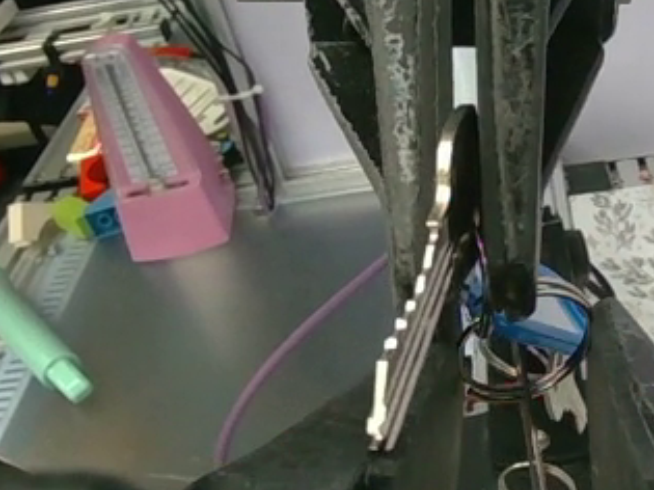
<question>i need the depth for the point at column 335, row 162</question>
<answer>0.944m.</answer>
<question>What distance is the point at column 206, row 13 from the camera at?</question>
<answer>0.844m.</answer>
<question>How do the point at column 237, row 55 and the point at column 258, row 482 compare, which is closer to the camera?</question>
<answer>The point at column 258, row 482.</answer>
<question>Check whether the point at column 312, row 92 lies at a greater depth than the point at column 216, row 455. Write 1 for yes and 0 for no.</question>
<answer>1</answer>
<question>Report the depth value at the point at column 30, row 335.</question>
<answer>0.811m.</answer>
